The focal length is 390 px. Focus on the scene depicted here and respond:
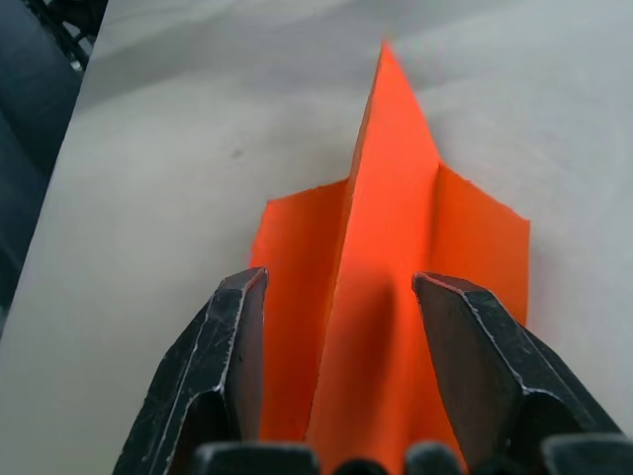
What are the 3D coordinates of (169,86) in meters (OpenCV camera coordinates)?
(-0.085, -0.085, 0.222)

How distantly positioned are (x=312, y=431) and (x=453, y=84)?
0.153 metres

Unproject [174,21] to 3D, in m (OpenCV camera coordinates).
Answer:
(-0.094, -0.141, 0.255)

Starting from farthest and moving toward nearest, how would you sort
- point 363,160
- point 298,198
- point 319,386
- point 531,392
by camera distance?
point 298,198 → point 363,160 → point 319,386 → point 531,392

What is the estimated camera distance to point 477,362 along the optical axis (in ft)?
0.227

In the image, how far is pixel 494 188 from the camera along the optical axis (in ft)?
0.458

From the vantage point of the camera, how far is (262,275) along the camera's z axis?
0.309 feet

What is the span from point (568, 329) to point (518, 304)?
1.4cm

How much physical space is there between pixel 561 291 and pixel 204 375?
105mm

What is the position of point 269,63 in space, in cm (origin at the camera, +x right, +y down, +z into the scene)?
(-2.5, -9.1, 20.7)

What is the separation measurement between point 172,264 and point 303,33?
145 mm

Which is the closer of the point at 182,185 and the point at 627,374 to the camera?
the point at 627,374

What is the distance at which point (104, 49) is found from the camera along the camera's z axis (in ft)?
0.868

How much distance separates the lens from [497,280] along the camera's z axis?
0.111 metres

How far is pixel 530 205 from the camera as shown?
133 millimetres

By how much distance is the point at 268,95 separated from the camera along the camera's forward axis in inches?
7.68

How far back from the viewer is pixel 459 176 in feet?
0.462

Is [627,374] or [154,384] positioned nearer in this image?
[154,384]

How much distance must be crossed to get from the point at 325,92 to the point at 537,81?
0.093 m

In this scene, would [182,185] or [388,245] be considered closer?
[388,245]

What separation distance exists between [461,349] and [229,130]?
0.153 meters

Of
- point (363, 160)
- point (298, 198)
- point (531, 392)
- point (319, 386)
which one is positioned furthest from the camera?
point (298, 198)

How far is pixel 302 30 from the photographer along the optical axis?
0.214 metres
